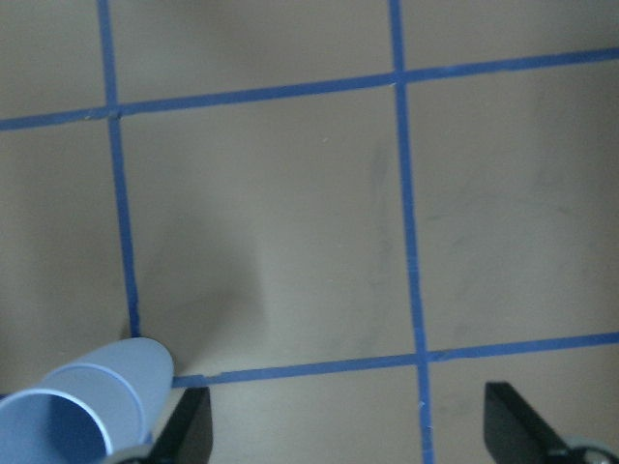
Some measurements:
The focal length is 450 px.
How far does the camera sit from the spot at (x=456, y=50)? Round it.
37 centimeters.
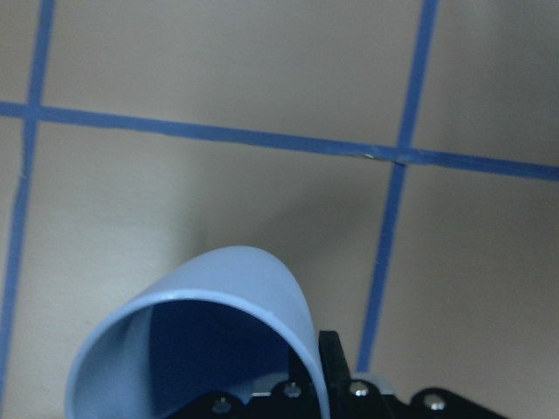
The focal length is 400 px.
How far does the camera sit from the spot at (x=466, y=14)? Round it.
24 centimeters.
